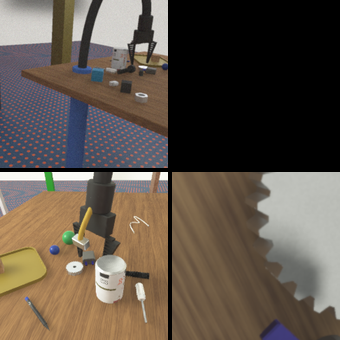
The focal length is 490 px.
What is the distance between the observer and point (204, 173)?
0.125m

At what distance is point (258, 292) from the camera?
135 mm

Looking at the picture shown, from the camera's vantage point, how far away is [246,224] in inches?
5.11

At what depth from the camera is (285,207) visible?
0.116m

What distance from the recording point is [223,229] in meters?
0.129

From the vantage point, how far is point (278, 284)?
5.34 inches
